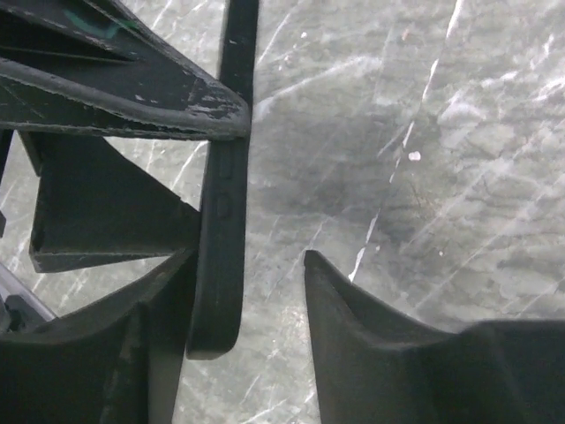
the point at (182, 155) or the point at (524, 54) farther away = the point at (182, 155)
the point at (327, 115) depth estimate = 10.7 inches
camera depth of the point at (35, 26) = 3.7 inches
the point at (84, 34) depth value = 3.9 inches
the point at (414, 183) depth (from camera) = 9.4 inches
